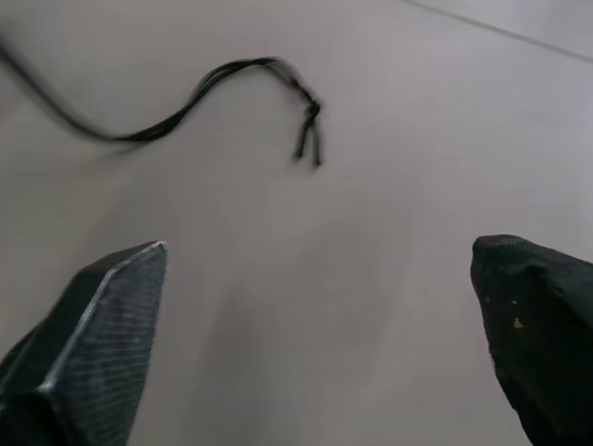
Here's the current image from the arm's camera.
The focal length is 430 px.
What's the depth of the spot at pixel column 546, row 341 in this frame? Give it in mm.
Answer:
Roughly 70 millimetres
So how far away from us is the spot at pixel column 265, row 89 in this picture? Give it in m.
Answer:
Roughly 0.185 metres
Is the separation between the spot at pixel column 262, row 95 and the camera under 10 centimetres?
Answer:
No
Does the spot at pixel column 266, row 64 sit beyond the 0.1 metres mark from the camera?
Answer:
Yes
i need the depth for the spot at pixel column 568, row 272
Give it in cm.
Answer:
Roughly 7.1 centimetres
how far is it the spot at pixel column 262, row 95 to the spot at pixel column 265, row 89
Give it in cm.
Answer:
Roughly 0.4 centimetres
